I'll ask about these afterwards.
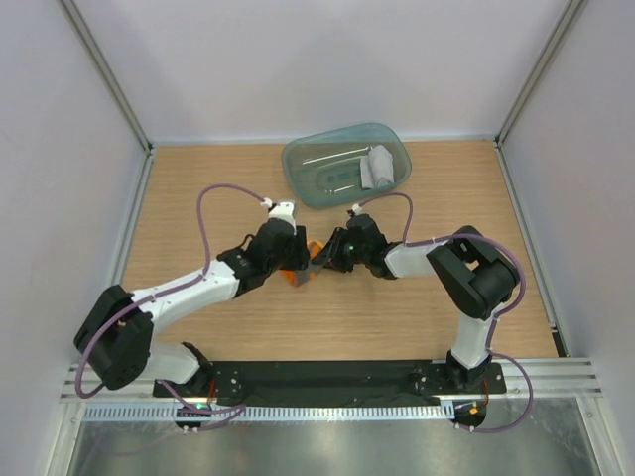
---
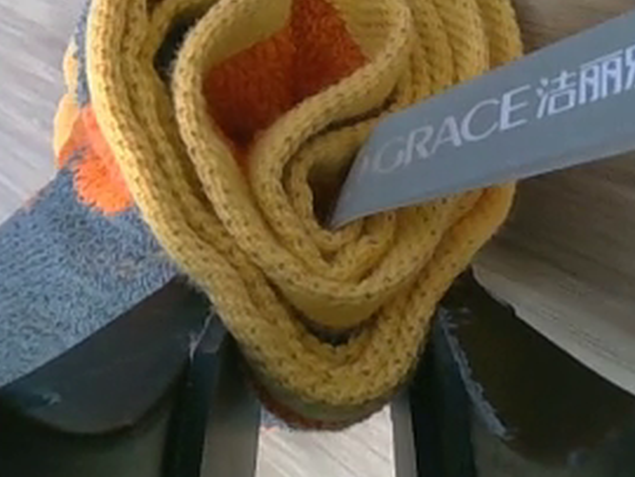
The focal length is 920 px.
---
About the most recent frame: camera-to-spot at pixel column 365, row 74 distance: 110 mm.
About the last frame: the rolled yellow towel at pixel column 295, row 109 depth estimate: 109 mm.
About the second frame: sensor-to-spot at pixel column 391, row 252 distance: 108 mm.
